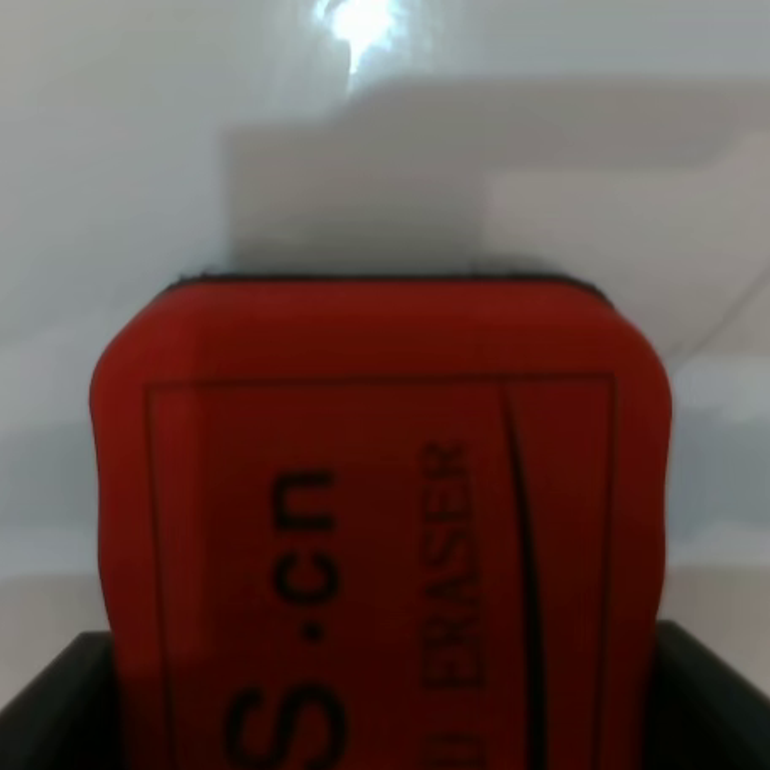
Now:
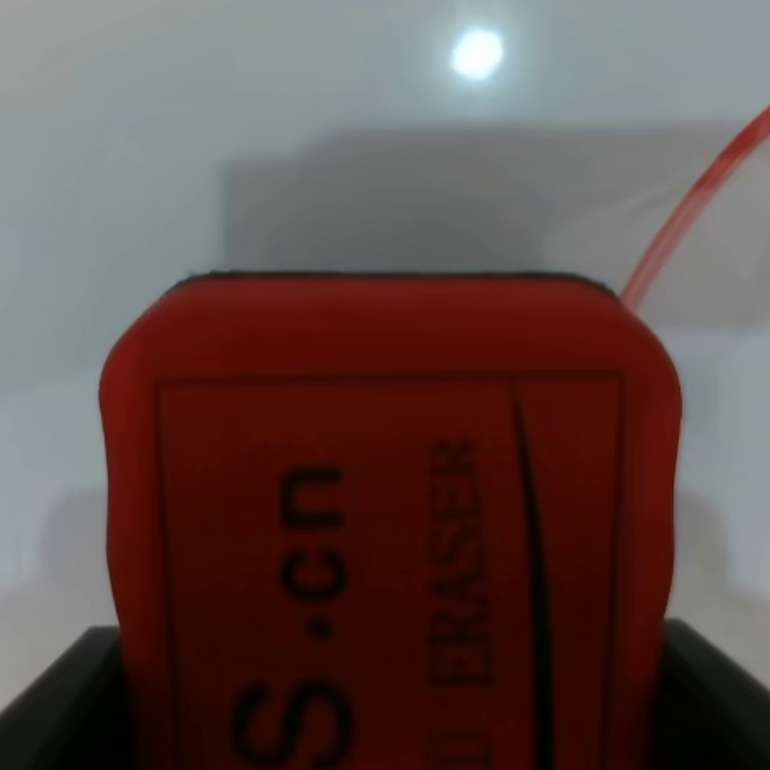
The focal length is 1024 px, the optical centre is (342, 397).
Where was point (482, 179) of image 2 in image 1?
out of view
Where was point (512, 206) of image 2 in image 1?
out of view
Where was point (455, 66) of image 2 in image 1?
out of view
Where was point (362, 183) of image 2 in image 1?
out of view
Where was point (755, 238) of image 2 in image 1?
out of view
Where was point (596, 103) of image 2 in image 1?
out of view
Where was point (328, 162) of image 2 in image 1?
out of view
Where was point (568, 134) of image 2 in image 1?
out of view
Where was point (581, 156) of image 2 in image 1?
out of view
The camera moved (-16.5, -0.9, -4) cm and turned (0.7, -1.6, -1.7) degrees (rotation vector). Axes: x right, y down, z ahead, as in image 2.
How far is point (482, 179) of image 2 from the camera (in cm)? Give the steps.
Same point in image 1: out of view, so can't triangulate
Estimated depth: about 15.5 cm
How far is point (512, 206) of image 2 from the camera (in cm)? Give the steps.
Same point in image 1: out of view, so can't triangulate
Estimated depth: about 15.6 cm
